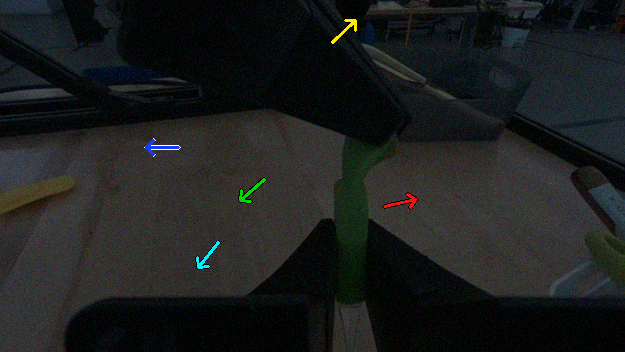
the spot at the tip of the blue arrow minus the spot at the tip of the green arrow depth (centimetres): 7.5
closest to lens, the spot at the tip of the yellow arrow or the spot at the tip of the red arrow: spot at the tip of the yellow arrow
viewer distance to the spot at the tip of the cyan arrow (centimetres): 23.1
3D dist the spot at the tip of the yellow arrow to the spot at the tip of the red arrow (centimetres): 17.7
